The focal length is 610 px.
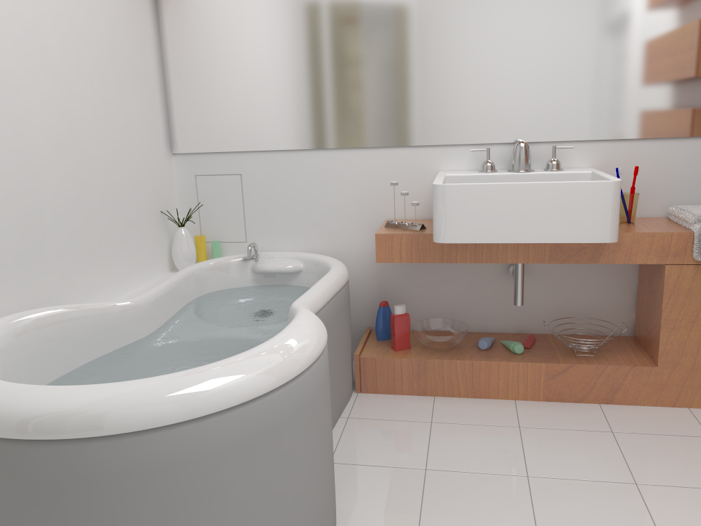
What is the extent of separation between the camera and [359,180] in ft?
9.21

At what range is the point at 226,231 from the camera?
9.80 ft

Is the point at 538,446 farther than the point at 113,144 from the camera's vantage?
No

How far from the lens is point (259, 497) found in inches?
53.5

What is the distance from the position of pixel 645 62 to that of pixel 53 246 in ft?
7.81

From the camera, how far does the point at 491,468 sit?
2.05 metres

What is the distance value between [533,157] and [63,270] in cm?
194

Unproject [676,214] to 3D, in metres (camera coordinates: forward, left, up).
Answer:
(2.45, -1.31, 0.19)

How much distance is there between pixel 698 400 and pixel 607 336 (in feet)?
1.50

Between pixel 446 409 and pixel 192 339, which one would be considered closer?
pixel 192 339

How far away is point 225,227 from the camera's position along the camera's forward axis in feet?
9.78

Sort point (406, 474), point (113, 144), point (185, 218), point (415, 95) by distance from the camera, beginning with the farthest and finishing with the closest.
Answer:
1. point (185, 218)
2. point (415, 95)
3. point (113, 144)
4. point (406, 474)

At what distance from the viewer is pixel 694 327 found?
2.33 meters

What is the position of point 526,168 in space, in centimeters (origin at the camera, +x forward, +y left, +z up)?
(255, -74, 40)

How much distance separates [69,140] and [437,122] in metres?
1.49

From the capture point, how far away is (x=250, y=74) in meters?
2.78

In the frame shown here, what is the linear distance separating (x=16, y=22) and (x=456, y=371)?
6.68 feet

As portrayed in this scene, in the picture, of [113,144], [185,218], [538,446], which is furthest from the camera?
[185,218]

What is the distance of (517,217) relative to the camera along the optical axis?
2.18 m

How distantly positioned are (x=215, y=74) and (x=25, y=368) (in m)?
1.61

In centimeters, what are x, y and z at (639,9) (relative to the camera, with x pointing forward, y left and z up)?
(243, -115, 101)

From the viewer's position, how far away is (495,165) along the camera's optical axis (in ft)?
8.78
